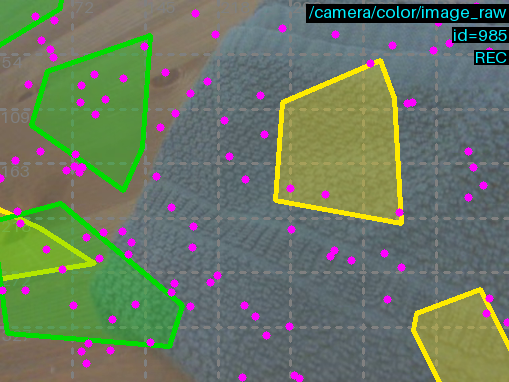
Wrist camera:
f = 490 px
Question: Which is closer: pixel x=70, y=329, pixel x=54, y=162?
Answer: pixel x=70, y=329

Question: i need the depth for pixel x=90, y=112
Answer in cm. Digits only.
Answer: 34.5

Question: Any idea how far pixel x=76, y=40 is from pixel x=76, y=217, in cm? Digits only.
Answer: 17.7

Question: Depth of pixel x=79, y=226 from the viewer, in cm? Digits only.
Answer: 29.5

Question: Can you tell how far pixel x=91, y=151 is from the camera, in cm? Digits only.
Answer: 32.3

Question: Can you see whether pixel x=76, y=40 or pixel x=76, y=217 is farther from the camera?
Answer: pixel x=76, y=40

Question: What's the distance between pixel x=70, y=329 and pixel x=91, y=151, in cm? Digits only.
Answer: 11.7

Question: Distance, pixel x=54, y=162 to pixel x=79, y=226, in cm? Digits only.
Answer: 7.0

